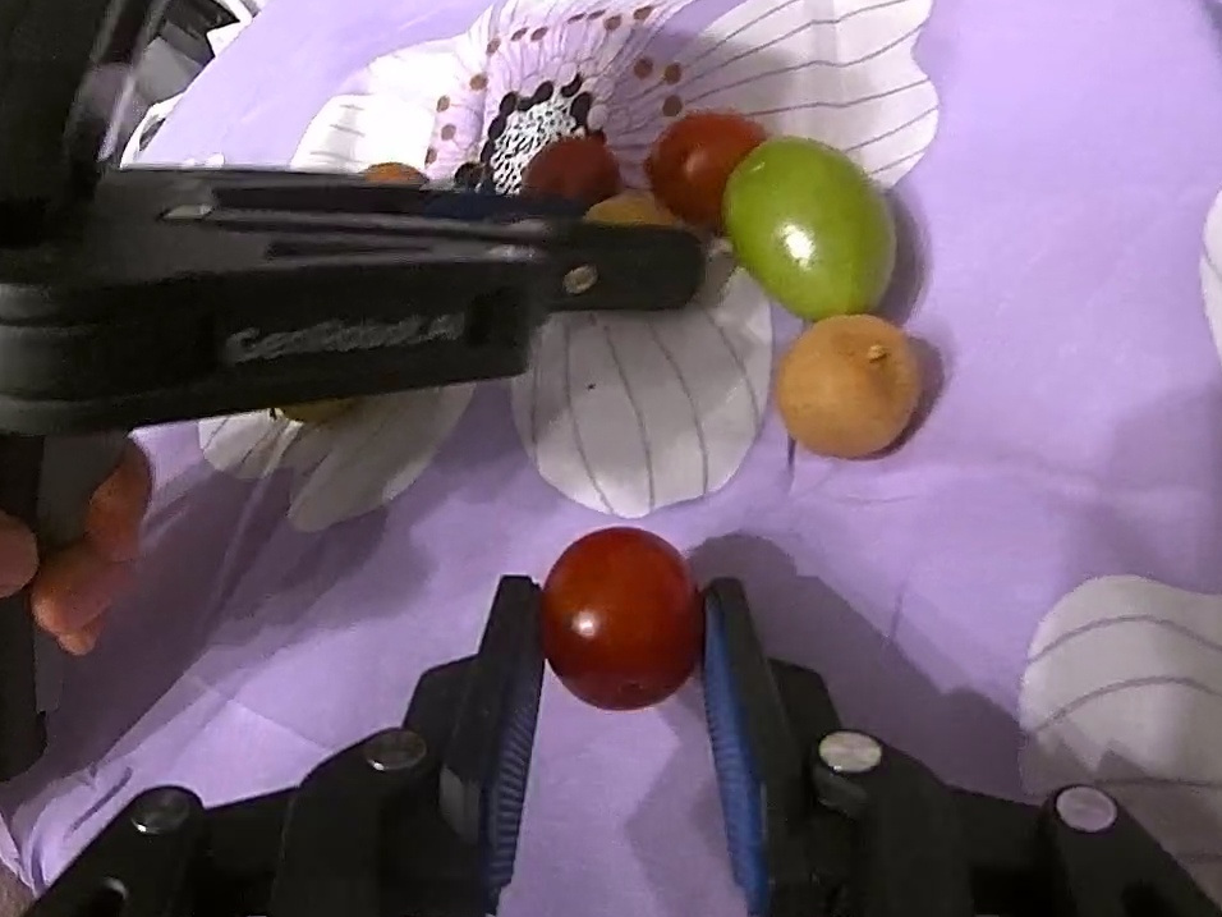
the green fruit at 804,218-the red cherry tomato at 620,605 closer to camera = The red cherry tomato.
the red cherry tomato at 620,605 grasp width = 24 millimeters.
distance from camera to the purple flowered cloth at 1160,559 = 87 millimeters.
